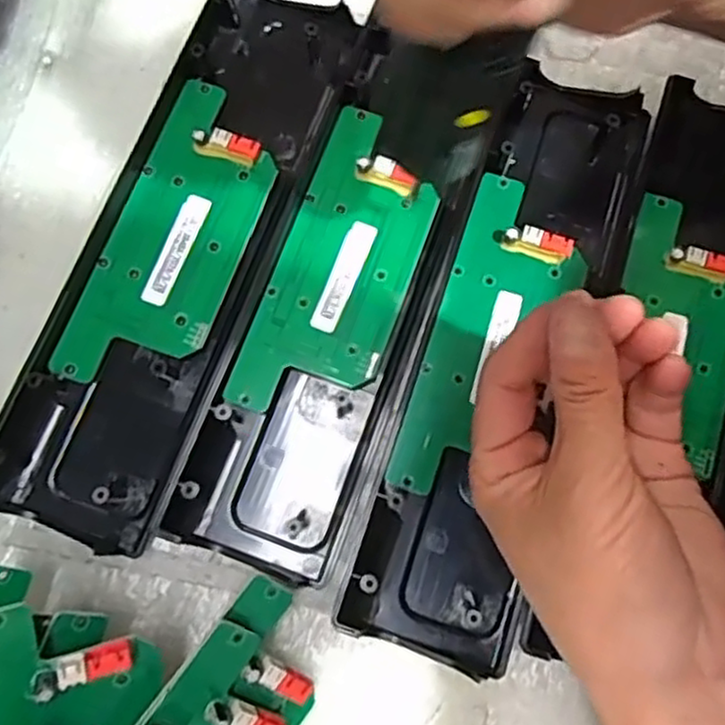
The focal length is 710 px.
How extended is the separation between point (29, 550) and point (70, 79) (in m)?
0.206

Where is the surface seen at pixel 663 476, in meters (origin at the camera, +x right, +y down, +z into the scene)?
(0.096, 0.036, 0.225)

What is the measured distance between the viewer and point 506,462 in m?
0.227

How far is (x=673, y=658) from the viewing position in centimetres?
19.1

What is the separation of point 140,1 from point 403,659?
312mm

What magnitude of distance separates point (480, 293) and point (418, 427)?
62 millimetres

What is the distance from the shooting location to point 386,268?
0.972ft

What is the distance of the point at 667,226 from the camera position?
0.296 meters

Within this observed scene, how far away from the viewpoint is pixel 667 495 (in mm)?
223

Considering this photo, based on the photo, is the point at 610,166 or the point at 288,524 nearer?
the point at 288,524

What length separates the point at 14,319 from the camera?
30.7cm

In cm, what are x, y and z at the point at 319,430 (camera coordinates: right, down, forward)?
(-1.7, 2.7, 29.5)

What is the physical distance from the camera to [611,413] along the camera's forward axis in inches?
7.73

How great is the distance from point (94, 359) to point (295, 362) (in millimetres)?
82

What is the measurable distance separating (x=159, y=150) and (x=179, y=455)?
13.2cm

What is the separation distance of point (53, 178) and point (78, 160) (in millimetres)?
13

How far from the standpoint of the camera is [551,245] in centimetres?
29.2

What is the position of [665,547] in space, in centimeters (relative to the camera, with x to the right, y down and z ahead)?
(8.3, 5.0, 19.5)

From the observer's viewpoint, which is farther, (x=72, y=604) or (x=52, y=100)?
(x=52, y=100)

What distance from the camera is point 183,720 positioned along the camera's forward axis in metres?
0.267
